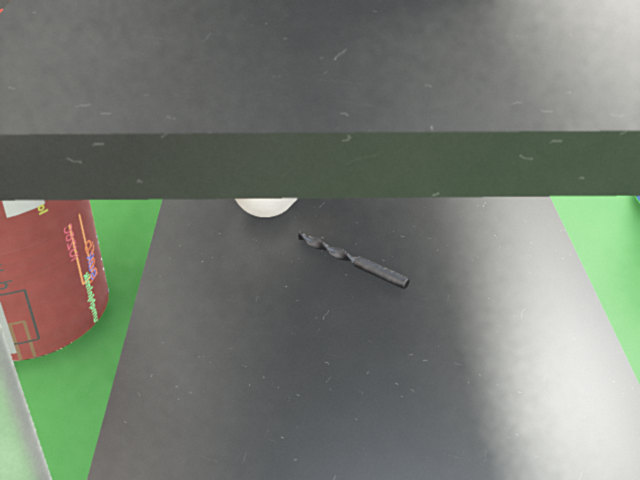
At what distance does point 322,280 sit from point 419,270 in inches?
1.67

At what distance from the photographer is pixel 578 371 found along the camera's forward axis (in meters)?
0.28

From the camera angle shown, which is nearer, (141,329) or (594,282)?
(141,329)

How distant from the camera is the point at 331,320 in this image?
30.4cm

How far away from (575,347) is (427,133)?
0.19m

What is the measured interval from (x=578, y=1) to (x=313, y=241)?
17.9 centimetres

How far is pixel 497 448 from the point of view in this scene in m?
0.25

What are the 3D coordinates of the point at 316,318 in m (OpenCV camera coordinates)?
(-0.001, 0.031, 0.305)

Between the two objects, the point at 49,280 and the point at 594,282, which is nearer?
the point at 49,280

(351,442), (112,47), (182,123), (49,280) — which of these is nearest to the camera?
(182,123)

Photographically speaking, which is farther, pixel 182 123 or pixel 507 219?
pixel 507 219

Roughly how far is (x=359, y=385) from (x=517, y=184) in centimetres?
15.3

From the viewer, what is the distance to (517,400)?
10.64 inches

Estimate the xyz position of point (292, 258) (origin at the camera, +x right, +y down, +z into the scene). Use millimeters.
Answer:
(-12, 8, 336)

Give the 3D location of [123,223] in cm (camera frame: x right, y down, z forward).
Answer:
(-9.8, -0.8, 38.1)

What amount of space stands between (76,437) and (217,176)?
174 mm

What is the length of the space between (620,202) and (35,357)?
0.29 m

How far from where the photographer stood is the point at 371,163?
0.442 ft

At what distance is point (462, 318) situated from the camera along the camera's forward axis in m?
0.30

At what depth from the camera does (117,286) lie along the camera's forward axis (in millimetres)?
341

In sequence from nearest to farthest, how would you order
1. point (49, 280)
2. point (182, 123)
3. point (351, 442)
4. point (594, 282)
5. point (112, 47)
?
point (182, 123) → point (112, 47) → point (351, 442) → point (49, 280) → point (594, 282)

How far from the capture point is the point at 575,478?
0.801 feet

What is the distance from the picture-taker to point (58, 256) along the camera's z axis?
0.28 m
